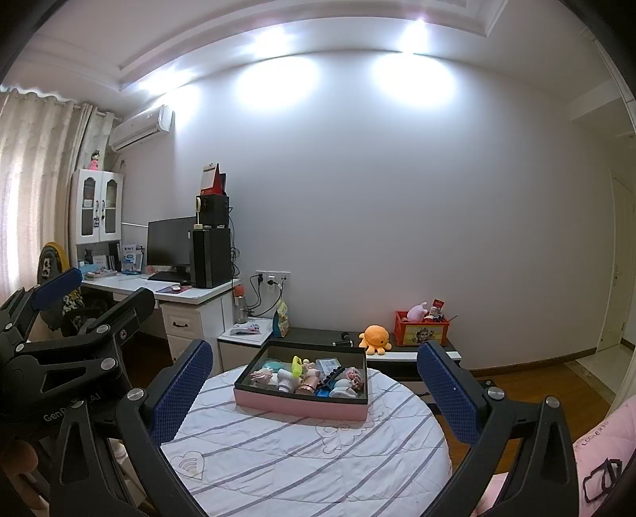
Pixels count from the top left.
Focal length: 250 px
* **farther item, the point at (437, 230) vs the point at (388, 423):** point at (437, 230)
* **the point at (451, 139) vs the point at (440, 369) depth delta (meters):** 1.23
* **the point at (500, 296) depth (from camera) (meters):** 1.42
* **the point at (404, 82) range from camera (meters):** 1.31
